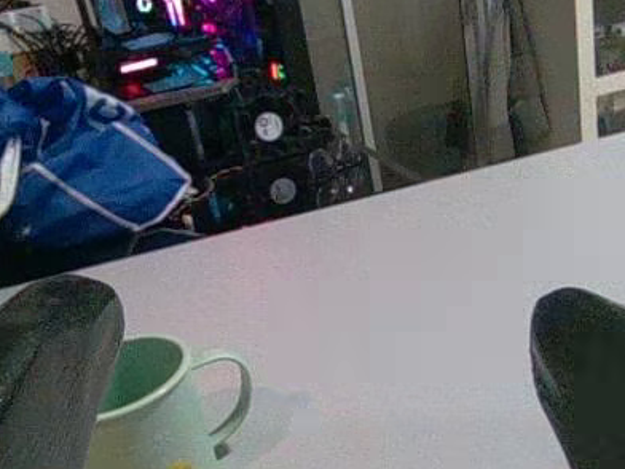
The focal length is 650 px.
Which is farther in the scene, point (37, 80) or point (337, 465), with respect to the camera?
point (37, 80)

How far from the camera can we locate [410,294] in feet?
1.692

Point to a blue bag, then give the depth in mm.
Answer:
(69, 177), 815 mm

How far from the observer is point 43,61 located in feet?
3.976

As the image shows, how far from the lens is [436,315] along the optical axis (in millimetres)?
475

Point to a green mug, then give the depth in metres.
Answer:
(157,423), 0.311 metres

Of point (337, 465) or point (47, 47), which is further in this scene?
point (47, 47)

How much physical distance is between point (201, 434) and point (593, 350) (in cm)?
28.7

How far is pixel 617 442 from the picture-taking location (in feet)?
0.262

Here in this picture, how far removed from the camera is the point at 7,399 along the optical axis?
0.207 feet

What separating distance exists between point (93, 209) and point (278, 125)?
1.149 feet

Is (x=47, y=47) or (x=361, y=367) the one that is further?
(x=47, y=47)

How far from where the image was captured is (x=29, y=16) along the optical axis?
1.229m

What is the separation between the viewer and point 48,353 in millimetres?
73

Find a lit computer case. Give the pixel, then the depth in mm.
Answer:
(182,10), 1262 mm

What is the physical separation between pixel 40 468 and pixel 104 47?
1271 mm

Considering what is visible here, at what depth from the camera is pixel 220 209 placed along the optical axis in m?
1.062

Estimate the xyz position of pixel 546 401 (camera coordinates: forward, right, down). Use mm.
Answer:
(102, 36, 26)

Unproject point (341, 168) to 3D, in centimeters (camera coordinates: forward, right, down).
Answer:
(92.5, 4.2, -9.3)

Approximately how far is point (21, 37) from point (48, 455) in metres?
1.269
